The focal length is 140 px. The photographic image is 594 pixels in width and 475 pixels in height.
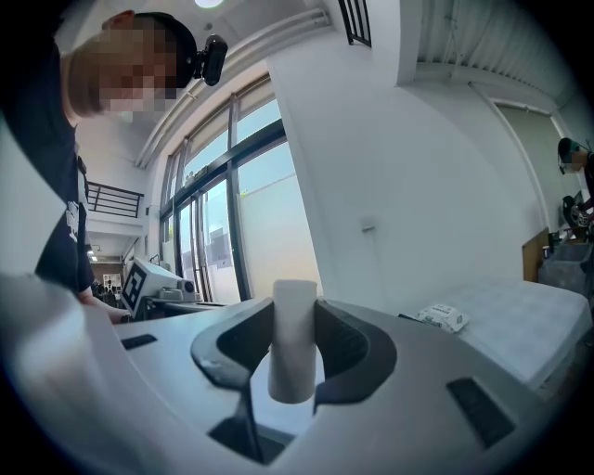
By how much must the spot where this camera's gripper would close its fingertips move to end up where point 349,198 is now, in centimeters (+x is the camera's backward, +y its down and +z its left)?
(-75.2, -27.7, -34.9)

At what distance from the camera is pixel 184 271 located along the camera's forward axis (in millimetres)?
1960

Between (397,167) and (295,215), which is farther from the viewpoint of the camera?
(295,215)

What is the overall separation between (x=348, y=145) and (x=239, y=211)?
1.342m

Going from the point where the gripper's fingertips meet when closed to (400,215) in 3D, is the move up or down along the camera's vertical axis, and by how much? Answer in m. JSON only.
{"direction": "up", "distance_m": 0.162}

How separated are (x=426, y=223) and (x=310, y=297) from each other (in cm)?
97.0

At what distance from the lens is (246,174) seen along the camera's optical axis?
1651 mm

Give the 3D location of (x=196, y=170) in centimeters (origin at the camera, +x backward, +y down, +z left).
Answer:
(-207.6, -113.9, 179.6)

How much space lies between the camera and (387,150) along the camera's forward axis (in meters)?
0.771

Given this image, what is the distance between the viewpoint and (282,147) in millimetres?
1481

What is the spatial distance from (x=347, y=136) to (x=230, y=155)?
4.901 ft

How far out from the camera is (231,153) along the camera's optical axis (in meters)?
1.625

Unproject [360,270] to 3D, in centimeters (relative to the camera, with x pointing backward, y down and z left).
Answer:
(-80.1, 22.7, -39.4)

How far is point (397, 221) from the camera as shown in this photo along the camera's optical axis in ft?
2.423

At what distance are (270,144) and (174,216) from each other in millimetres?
2203

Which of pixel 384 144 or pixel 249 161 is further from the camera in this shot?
pixel 249 161

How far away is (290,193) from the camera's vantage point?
4.511 feet

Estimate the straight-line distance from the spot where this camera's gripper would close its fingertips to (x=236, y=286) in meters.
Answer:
1.701

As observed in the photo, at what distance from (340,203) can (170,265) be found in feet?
9.579

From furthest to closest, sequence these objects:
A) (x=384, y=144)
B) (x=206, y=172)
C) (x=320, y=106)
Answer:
(x=206, y=172)
(x=320, y=106)
(x=384, y=144)

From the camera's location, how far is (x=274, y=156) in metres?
1.515

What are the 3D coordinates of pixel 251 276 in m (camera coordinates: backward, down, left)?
(-1.495, 0.476, 0.498)

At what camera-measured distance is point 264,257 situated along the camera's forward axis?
4.733 feet

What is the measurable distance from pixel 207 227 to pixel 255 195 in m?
0.917

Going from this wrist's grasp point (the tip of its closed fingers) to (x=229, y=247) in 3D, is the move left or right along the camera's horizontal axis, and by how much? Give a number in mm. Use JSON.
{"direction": "left", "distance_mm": 804}

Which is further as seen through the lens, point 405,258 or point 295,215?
point 295,215

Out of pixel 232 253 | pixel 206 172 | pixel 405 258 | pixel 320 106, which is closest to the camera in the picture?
pixel 405 258
